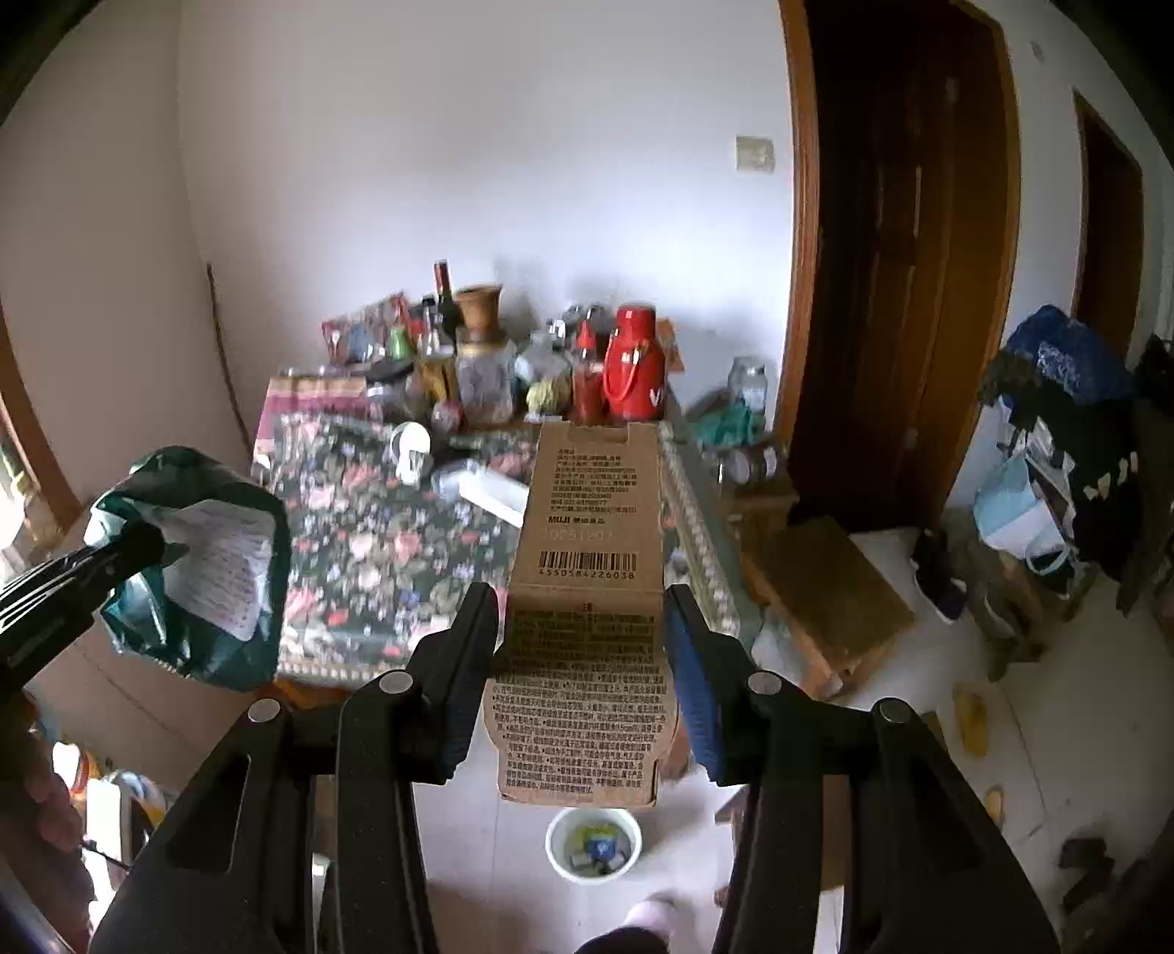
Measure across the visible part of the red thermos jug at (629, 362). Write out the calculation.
Real size ≈ 10.1 cm
Edges: (604, 362), (665, 362)
Apparent size = 665 − 604 = 61 px
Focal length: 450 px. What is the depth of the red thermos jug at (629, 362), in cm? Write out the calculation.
Distance = focal length × real size ÷ apparent size = 450 × 10.1 ÷ 61 = 74.5 cm
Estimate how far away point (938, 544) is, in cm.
125.7
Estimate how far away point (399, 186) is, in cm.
78.8
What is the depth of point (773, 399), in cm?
111.4
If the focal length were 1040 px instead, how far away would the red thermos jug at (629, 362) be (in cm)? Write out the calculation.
Distance = focal length × real size ÷ apparent size = 1040 × 10.1 ÷ 61 = 172.2 cm
